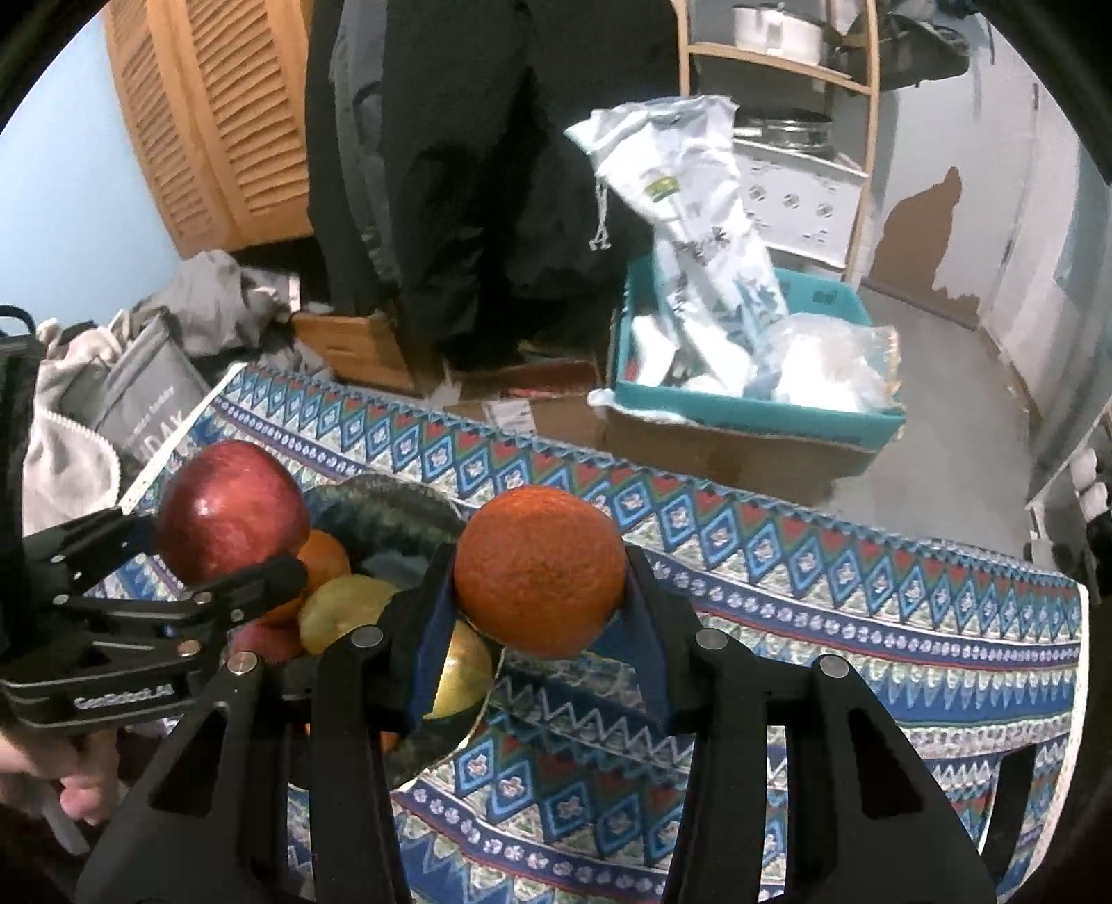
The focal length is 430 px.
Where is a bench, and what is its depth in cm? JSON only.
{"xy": [833, 626], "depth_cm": 23.6}
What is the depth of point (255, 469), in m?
0.141
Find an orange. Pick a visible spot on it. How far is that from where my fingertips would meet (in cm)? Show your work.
Where the fingertips would meet: pixel (541, 568), depth ≈ 12.9 cm
Orange: pixel (538, 569), depth ≈ 8.9 cm
Forward = object depth − fingertip depth = 8.9 − 12.9 = -4.0 cm
Right of the fingertips ≈ -0.1 cm
Down from the fingertips ≈ -1.1 cm
Straight-line distance = √(forward² + right² + down²) = √((-4.0)² + (-0.1)² + (-1.1)²) = 4.1 cm
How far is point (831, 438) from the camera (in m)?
0.395
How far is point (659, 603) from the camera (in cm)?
8.6
